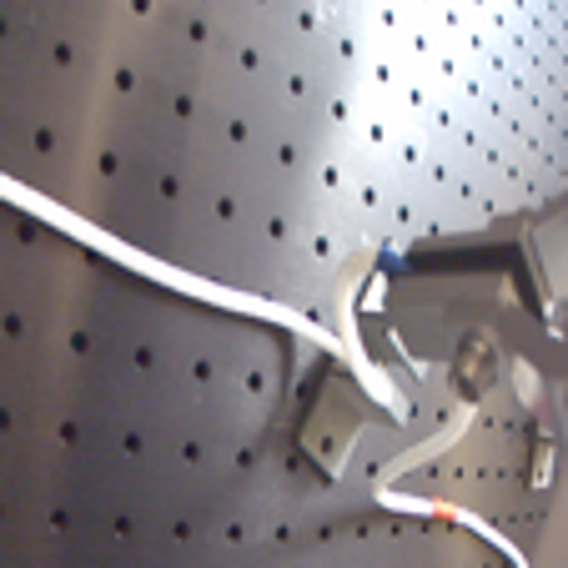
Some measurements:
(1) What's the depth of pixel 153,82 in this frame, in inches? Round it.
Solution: approx. 8 inches
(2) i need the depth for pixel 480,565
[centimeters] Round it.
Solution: approx. 31 centimeters
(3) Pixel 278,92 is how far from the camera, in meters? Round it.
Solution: approx. 0.22 meters
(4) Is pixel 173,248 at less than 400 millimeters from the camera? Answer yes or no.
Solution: yes
